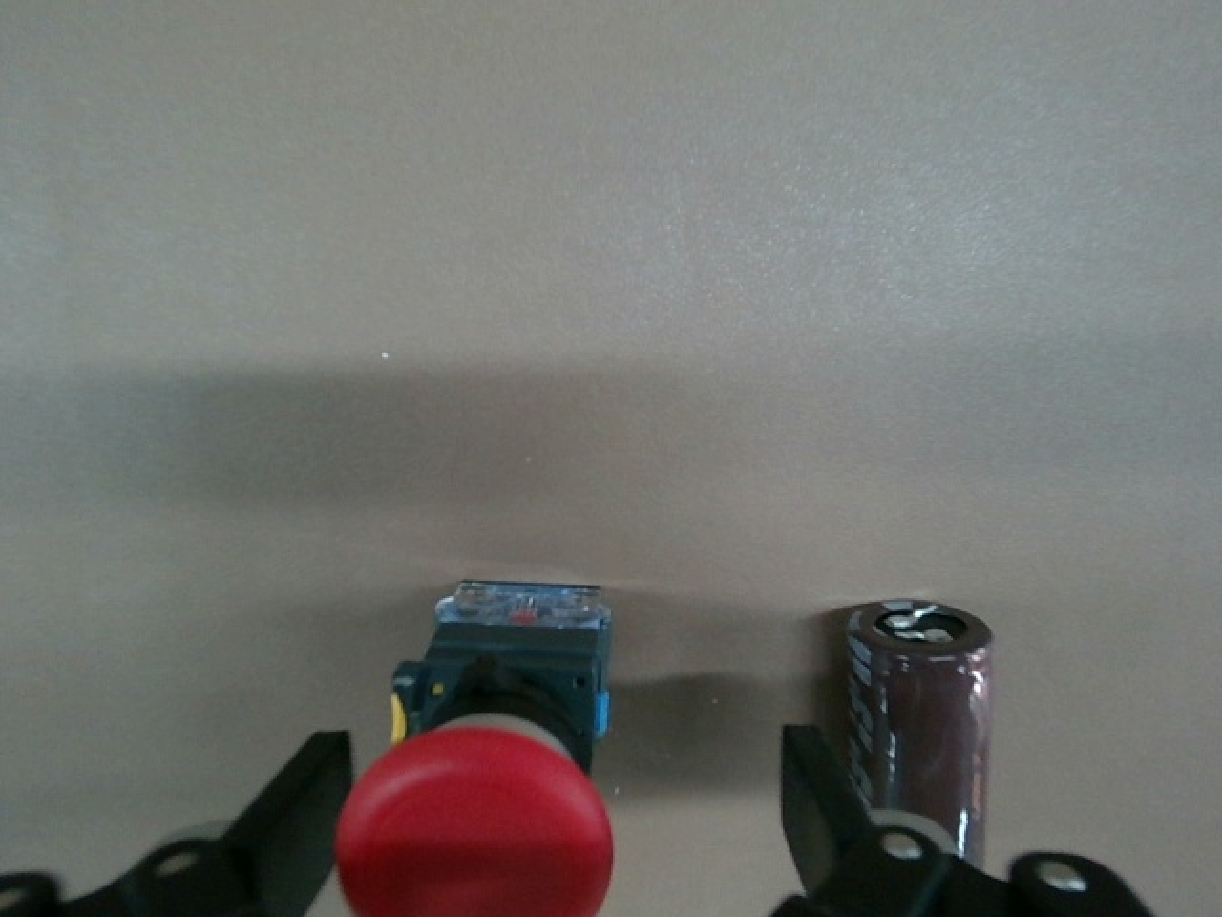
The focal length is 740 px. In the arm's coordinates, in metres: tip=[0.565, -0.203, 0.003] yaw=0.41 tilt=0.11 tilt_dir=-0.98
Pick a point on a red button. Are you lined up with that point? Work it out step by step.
Red button: pixel (476, 833)
Spot straight below the gripper: (573, 706)
Gap right in the picture ≈ -0.009 m
Gap up in the picture ≈ 0.024 m (as if seen from straight overhead; perspective puts the point's pixel below the landing spot)
Picture right, in the arm's axes = (cos(yaw), sin(yaw)) = (cos(0.41), sin(0.41)) = (0.917, 0.399)
Picture up, in the arm's axes = (-sin(yaw), cos(yaw)) = (-0.399, 0.917)
Move = gap right · picture right + gap up · picture up = -0.009 · (0.917, 0.399) + 0.024 · (-0.399, 0.917) = (-0.018, 0.018) m
Goal = tip + move = (0.565, -0.203) + (-0.018, 0.018) = (0.547, -0.185) m
Length of the move = √((-0.018)² + 0.018²) = 0.025 m
Lined up (within 0.02 m)? 0.025 ≥ 0.02, so no
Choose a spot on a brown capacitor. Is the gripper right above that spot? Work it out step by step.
Brown capacitor: pixel (917, 719)
Spot straight below the gripper: (573, 706)
Gap right in the picture ≈ 0.077 m
Gap up in the picture ≈ 0.006 m
Picture right, in the arm's axes = (cos(yaw), sin(yaw)) = (cos(0.41), sin(0.41)) = (0.917, 0.399)
Picture up, in the arm's axes = (-sin(yaw), cos(yaw)) = (-0.399, 0.917)
Move = gap right · picture right + gap up · picture up = 0.077 · (0.917, 0.399) + 0.006 · (-0.399, 0.917) = (0.068, 0.036) m
Goal = tip + move = (0.565, -0.203) + (0.068, 0.036) = (0.633, -0.167) m
Length of the move = √(0.068² + 0.036²) = 0.077 m
Lined up (within 0.02 m)? 0.077 ≥ 0.02, so no
